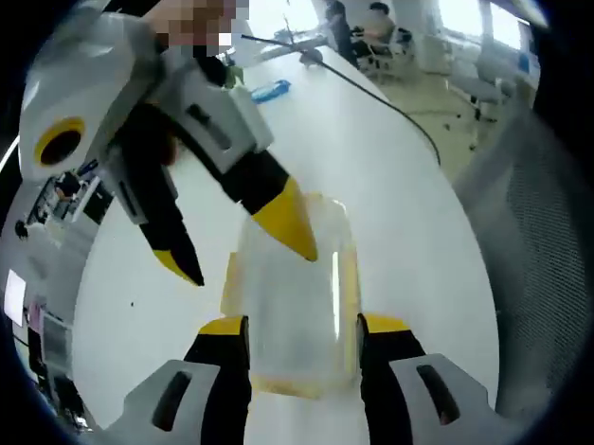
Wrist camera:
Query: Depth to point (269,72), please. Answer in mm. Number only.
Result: 918
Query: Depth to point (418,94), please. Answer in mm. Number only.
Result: 1873
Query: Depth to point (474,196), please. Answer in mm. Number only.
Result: 206
